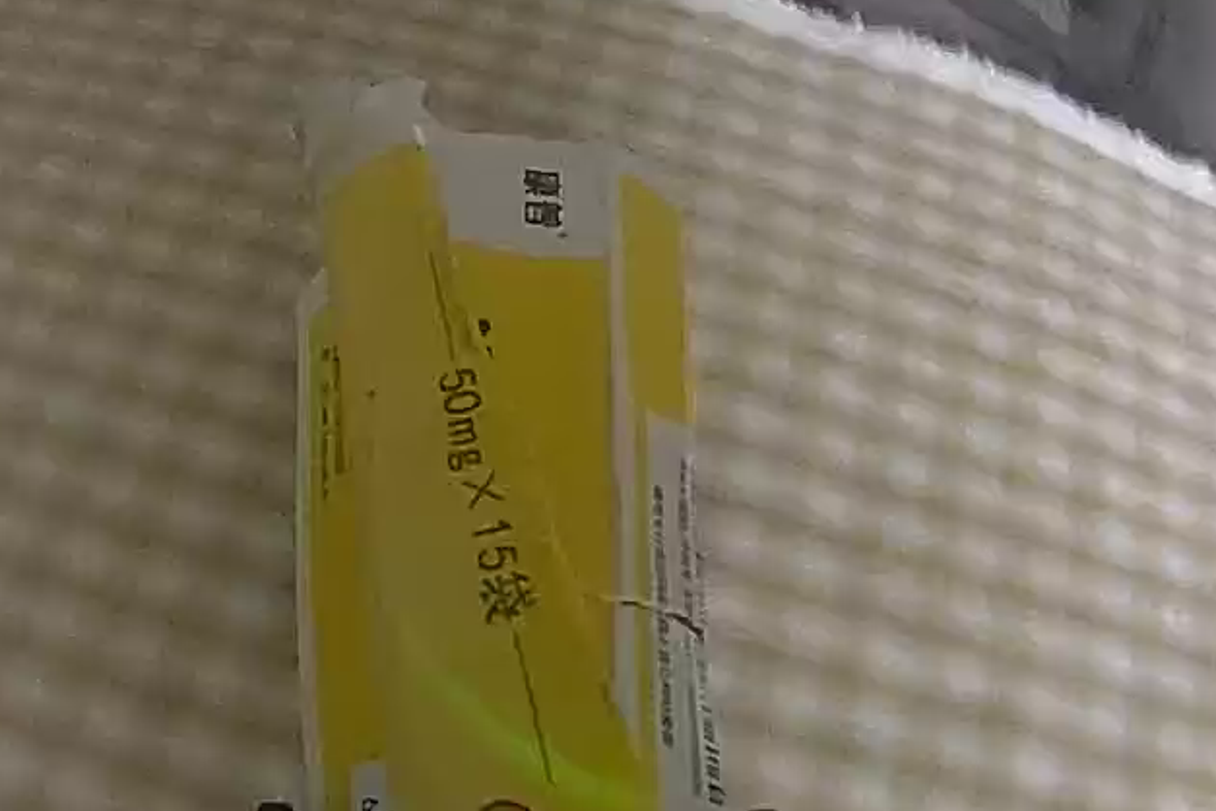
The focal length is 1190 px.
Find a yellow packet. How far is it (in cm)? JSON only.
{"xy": [505, 666], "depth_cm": 9.1}
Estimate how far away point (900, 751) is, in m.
0.14
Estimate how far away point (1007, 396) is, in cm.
16.2
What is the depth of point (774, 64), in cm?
18.7
